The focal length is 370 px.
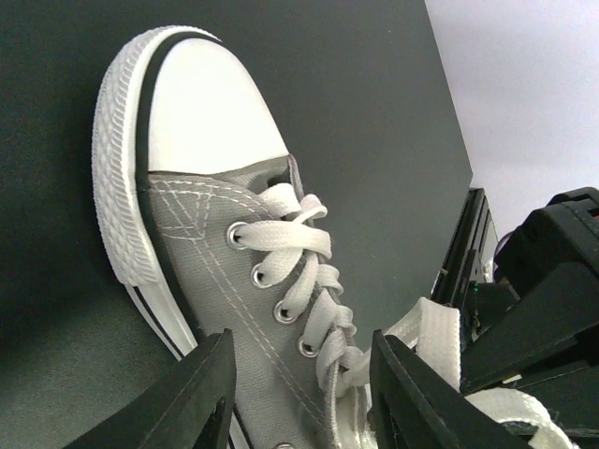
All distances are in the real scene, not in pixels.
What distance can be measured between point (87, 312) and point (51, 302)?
12 millimetres

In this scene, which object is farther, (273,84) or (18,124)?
(273,84)

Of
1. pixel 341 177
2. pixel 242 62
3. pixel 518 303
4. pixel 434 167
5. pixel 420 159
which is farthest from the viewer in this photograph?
pixel 434 167

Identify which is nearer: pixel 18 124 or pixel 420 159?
pixel 18 124

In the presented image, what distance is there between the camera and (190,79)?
119mm

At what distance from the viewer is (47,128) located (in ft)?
0.394

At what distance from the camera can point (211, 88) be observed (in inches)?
4.91

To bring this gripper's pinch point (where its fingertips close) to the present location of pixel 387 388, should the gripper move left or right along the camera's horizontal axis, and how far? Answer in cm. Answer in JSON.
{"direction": "right", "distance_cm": 1.8}

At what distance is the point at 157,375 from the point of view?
138 mm

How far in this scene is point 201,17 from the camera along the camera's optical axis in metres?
0.183

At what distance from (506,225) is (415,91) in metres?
0.405

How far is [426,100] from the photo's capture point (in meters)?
0.482

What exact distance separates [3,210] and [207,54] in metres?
0.080

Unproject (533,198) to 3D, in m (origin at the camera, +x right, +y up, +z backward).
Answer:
(0.419, 0.052, -0.654)

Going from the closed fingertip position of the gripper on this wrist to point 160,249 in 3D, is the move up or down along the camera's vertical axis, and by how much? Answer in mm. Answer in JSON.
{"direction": "up", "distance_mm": 26}

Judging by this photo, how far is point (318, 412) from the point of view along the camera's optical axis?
0.130 metres

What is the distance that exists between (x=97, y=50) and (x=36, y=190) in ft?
0.198

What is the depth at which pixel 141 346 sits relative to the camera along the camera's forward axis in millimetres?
134

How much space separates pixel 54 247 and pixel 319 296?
0.288 ft

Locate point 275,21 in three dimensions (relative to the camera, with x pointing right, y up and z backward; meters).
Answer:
(-0.016, 0.132, -0.233)

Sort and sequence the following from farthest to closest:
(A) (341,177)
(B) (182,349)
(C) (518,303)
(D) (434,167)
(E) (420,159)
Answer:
1. (D) (434,167)
2. (E) (420,159)
3. (A) (341,177)
4. (B) (182,349)
5. (C) (518,303)

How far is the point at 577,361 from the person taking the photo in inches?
4.04

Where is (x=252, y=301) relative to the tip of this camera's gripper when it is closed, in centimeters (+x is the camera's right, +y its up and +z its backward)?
(-1.7, 0.9, -2.7)

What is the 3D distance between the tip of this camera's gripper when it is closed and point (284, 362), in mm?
35

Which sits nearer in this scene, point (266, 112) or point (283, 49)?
point (266, 112)

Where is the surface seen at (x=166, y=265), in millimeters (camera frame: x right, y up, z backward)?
(-42, -12, -116)

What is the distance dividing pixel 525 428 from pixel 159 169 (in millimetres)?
123
